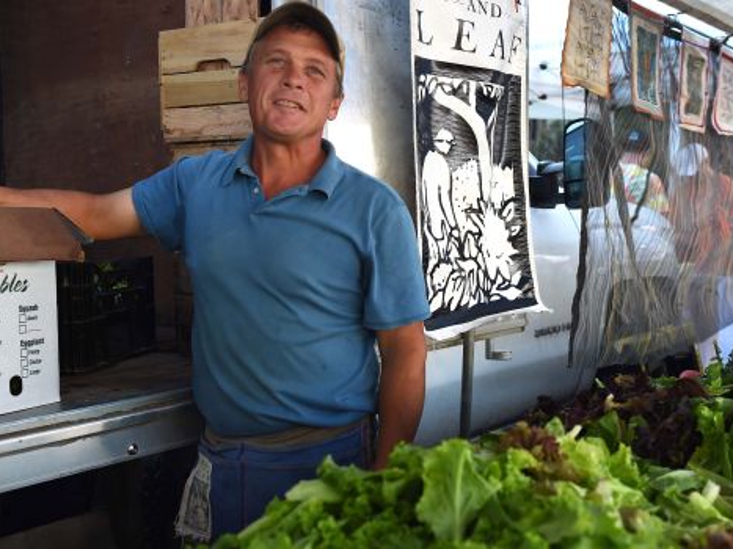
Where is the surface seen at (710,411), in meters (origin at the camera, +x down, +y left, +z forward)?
(0.43, -1.07, 2.52)

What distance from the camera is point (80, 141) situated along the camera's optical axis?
13.5 ft

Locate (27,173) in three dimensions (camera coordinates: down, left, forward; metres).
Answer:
(-0.54, 1.80, 4.36)

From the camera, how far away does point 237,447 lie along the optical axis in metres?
2.53

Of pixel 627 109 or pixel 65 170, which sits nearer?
pixel 65 170

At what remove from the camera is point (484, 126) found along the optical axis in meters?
3.73

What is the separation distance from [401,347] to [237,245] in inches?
22.8

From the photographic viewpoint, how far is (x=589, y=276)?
472 cm

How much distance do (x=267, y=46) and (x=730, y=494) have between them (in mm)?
1831

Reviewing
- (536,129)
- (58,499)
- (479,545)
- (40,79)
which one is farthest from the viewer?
(536,129)

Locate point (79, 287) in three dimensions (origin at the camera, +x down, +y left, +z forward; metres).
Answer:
(0.05, 1.02, 2.90)

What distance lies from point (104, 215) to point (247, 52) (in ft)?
2.37

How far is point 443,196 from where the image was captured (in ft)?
11.5

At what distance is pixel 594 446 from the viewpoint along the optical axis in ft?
6.43

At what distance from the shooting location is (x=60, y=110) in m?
4.18

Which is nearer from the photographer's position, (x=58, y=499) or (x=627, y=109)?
(x=58, y=499)

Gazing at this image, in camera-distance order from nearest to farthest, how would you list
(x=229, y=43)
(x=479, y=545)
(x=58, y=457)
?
(x=479, y=545)
(x=58, y=457)
(x=229, y=43)

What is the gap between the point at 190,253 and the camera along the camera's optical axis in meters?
2.52

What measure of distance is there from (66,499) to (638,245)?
12.1 ft

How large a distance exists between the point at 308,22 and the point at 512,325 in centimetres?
207

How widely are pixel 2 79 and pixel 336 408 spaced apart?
121 inches

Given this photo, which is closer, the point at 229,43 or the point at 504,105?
the point at 229,43

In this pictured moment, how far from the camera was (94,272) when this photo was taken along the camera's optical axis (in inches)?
117
